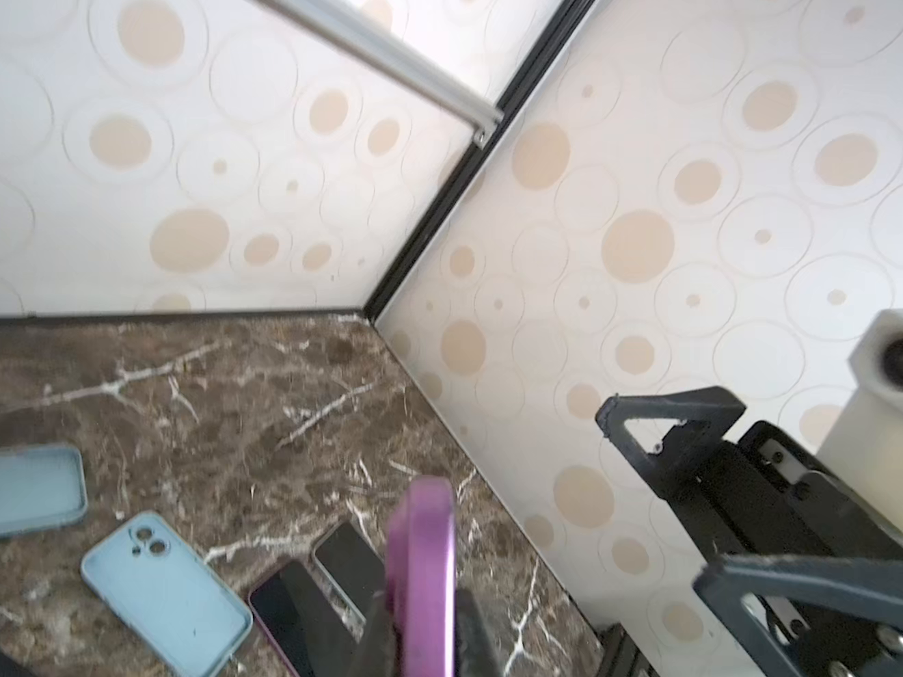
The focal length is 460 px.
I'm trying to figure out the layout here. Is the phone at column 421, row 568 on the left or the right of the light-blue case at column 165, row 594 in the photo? Right.
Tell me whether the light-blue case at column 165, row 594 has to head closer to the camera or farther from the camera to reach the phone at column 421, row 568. Closer.
